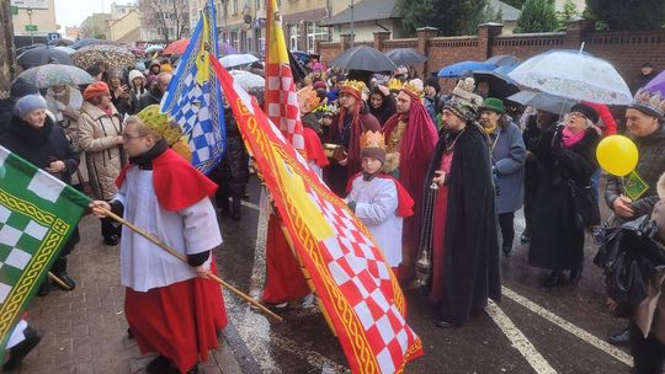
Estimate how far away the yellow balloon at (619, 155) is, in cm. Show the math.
Edge pixels: (595, 155), (638, 155)
Physical span ~ 28.9 cm
Span in the image = 638 - 595 = 43 px
Focal length ~ 510 px
Depth = focal length * physical span / span in the image = 510 * 28.9 / 43 = 342.8 cm
